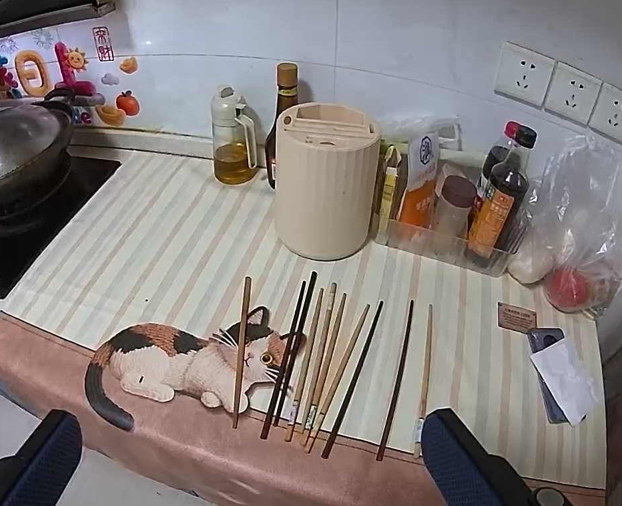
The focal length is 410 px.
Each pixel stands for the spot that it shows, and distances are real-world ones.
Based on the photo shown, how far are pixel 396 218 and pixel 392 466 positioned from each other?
35.7 cm

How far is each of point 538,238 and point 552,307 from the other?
13.4cm

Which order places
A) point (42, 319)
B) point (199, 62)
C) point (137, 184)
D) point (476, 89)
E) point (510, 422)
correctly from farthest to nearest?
point (137, 184), point (199, 62), point (476, 89), point (42, 319), point (510, 422)

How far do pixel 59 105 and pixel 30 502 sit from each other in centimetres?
85.3

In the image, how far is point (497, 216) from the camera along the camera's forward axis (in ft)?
1.848

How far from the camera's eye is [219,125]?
0.668 m

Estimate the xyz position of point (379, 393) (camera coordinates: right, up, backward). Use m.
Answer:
(0.087, -0.169, -0.477)

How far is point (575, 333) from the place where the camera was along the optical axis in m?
0.559

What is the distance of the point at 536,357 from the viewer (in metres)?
0.515

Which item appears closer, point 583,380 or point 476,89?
point 583,380

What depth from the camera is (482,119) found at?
604mm

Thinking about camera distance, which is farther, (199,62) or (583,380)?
(199,62)

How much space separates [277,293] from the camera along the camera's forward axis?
574 millimetres

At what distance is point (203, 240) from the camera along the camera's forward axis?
63.7 cm

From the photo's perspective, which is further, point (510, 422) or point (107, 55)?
point (107, 55)

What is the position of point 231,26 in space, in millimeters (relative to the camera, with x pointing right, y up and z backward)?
(-118, 379, -598)

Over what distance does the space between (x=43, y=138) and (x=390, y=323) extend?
0.677m

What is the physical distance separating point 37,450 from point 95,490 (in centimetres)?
120.8

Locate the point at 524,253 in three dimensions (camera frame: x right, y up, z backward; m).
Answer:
(0.333, 0.006, -0.574)

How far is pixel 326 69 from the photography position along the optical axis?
0.623 metres

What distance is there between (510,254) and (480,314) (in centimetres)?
11.0

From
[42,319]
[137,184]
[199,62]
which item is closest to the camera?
[42,319]

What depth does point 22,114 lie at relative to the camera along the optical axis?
624 mm
